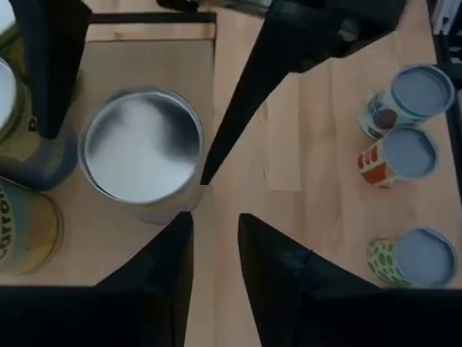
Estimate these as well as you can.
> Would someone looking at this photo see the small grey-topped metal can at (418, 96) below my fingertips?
No.
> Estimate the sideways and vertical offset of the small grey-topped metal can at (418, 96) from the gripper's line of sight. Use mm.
Lining up the fingers on the small grey-topped metal can at (418, 96) means moving them 240 mm right and 21 mm up.
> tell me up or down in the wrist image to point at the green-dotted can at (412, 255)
In the camera picture, the jaws need to travel toward the green-dotted can at (412, 255) by going down.
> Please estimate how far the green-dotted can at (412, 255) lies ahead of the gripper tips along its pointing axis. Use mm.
Counting only the direction the gripper points, the green-dotted can at (412, 255) is ahead of the jaw tips by 184 mm.
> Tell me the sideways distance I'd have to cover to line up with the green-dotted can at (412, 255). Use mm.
The horizontal offset in the image from the tool tip to the green-dotted can at (412, 255) is 223 mm right.
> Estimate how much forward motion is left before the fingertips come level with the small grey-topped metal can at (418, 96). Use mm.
Looking down the gripper's axis, the fingertips are behind the small grey-topped metal can at (418, 96) by 257 mm.
